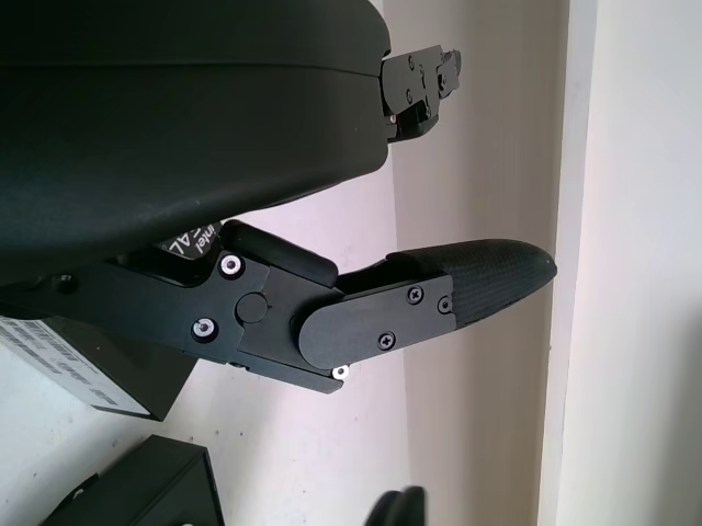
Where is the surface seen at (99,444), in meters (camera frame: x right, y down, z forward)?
(-0.112, 0.083, 0.190)

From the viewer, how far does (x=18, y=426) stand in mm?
158

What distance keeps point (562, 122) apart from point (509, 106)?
0.06m

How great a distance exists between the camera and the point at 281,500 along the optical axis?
1.161ft

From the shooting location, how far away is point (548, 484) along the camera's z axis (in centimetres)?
60.5

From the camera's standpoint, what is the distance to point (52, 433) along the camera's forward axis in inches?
6.68

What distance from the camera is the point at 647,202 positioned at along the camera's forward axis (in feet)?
1.61

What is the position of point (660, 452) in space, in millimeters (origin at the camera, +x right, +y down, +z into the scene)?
(433, 269, 593)

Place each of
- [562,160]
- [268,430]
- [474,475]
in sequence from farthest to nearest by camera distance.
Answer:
[474,475], [562,160], [268,430]

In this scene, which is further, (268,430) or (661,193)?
(661,193)

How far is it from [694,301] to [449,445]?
0.38 metres

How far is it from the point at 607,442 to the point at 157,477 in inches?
25.35

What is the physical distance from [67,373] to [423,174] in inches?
17.49

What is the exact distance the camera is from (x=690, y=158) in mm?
463

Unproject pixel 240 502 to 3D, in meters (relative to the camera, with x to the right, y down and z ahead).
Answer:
(-0.077, 0.173, 0.302)

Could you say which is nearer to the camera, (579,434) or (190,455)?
(190,455)

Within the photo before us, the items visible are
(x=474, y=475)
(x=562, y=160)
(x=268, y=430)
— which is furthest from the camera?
(x=474, y=475)

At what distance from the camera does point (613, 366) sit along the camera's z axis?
0.57 m

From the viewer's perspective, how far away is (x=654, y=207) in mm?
490

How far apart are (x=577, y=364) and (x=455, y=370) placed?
0.16 metres

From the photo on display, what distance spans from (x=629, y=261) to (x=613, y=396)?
198mm

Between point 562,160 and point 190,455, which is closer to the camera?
point 190,455

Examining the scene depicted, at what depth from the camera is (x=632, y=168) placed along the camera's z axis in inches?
19.03
